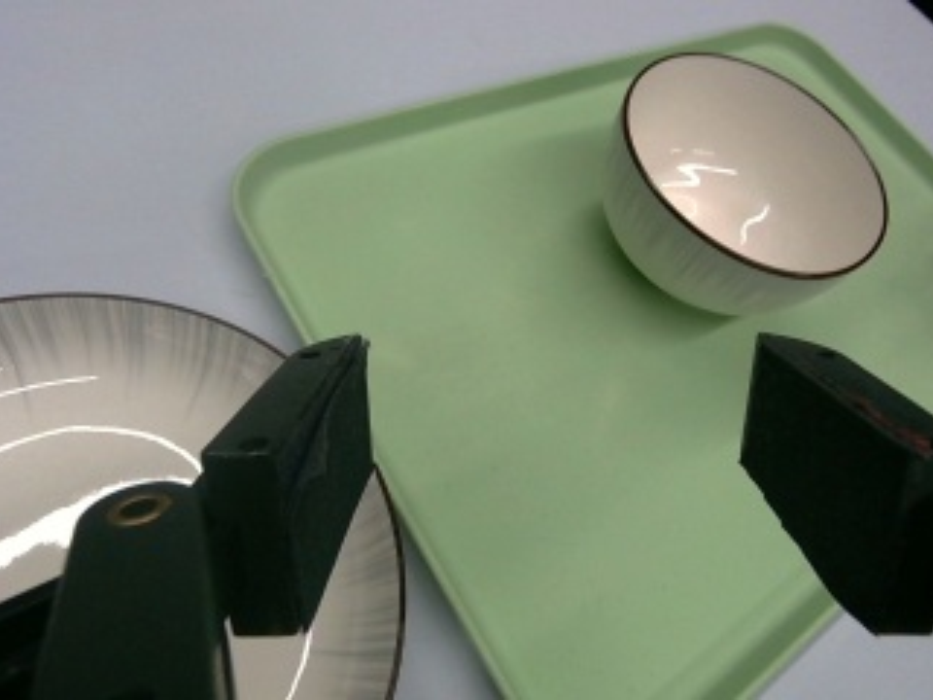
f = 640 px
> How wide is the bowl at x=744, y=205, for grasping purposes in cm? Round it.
about 11 centimeters
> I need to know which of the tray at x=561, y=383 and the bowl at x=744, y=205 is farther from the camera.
the bowl
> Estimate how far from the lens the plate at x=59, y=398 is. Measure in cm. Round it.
about 19 centimeters
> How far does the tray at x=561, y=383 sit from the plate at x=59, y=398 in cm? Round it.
about 17 centimeters
